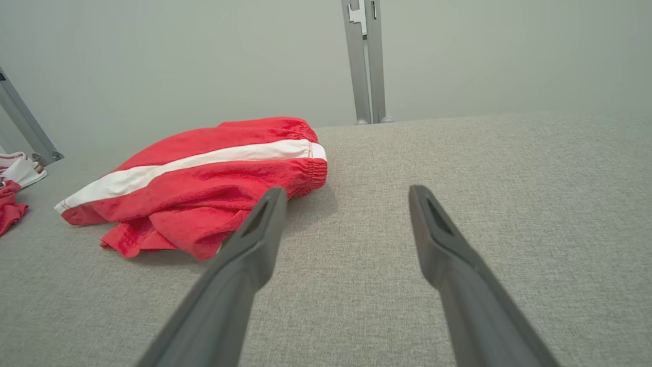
The surface at (x=159, y=178) sits 294mm from the camera.
The distance from the camera to the surface at (x=112, y=136) comes out to 923mm.
The distance between the lens and the surface at (x=614, y=142) is 331mm.
